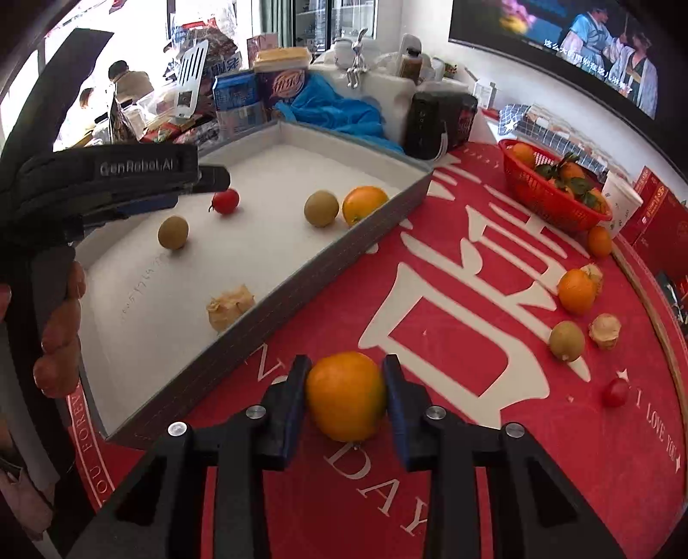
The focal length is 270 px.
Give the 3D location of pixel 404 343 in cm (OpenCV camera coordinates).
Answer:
(3.2, 2.8, 14.5)

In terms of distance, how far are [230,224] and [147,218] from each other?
0.112 metres

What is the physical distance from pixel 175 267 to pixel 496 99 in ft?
6.206

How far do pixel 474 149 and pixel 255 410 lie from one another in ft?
1.440

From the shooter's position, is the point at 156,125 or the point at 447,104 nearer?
the point at 447,104

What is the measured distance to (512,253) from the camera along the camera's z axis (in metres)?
0.195

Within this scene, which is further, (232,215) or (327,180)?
(327,180)

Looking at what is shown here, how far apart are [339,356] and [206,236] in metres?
0.154

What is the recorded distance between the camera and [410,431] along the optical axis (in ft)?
0.240

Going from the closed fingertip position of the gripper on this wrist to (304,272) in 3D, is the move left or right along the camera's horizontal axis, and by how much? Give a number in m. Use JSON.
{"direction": "left", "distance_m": 0.022}

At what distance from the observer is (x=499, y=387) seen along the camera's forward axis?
12.8cm

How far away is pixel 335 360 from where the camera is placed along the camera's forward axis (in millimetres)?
107

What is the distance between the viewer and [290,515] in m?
0.088

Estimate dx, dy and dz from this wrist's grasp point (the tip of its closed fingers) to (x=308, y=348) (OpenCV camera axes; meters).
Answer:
(-0.022, -0.007, 0.012)

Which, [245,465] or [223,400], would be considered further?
[223,400]

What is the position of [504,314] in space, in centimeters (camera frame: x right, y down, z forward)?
(10.7, 1.3, 15.8)

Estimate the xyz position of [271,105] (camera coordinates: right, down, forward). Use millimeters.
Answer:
(-102, -258, 286)

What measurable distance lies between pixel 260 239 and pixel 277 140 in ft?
0.597

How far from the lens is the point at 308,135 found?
10.15 inches

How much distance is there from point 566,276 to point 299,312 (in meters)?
0.202

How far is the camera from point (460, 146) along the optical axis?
13.21 inches

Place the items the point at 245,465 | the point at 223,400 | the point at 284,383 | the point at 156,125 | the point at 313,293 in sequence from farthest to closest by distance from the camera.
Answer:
the point at 156,125 → the point at 313,293 → the point at 223,400 → the point at 284,383 → the point at 245,465

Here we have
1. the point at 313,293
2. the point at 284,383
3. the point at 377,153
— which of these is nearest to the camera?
the point at 284,383

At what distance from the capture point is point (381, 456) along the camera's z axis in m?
0.108

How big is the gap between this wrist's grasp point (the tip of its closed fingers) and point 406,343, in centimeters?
3.7

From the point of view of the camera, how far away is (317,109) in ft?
0.889

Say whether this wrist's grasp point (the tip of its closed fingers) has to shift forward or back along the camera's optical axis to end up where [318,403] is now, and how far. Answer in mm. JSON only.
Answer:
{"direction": "back", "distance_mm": 30}
